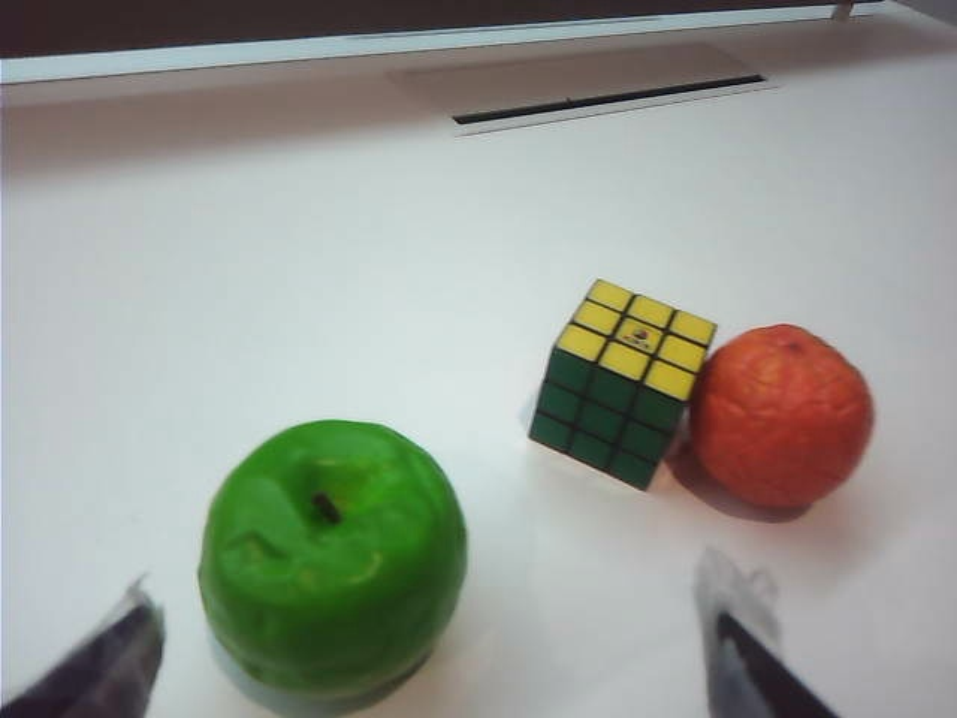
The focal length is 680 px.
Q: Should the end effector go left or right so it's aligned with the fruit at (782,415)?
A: right
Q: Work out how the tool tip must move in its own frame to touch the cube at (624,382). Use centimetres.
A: right 6.0, down 5.7, forward 16.4
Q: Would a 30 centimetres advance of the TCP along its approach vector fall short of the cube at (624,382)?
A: No
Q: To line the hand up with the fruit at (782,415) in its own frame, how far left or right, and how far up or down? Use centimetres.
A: right 11.8, down 6.4
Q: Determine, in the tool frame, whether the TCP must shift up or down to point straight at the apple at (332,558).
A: down
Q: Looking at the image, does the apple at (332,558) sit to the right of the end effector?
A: No
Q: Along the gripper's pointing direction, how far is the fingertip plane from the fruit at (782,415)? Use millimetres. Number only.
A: 152
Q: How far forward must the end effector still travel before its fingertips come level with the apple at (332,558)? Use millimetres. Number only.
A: 66
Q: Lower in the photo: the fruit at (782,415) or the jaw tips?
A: The jaw tips
